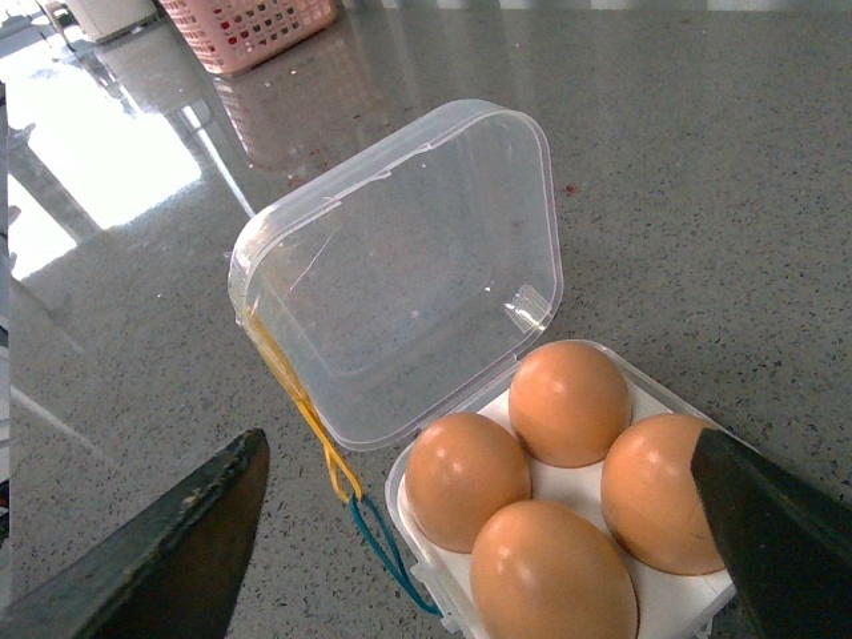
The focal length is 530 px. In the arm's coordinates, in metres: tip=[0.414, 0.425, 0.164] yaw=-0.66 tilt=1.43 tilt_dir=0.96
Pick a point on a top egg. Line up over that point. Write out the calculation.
Top egg: at (569, 393)
Spot straight below the gripper: (525, 575)
Gap right in the image ≈ 0.022 m
Gap up in the image ≈ 0.058 m
Image right, in the arm's axes = (cos(yaw), sin(yaw)) = (cos(-0.66), sin(-0.66)) = (0.790, -0.613)
Image up, in the arm's axes = (-sin(yaw), cos(yaw)) = (0.613, 0.790)
Move = gap right × image right + gap up × image up = 0.022 × (0.790, -0.613) + 0.058 × (0.613, 0.790) = (0.053, 0.032) m
Target = tip + move = (0.414, 0.425) + (0.053, 0.032) = (0.467, 0.457) m
Length of the move = √(0.053² + 0.032²) = 0.062 m
Lined up before moving (within 0.02 m)? 0.062 ≥ 0.02, so no
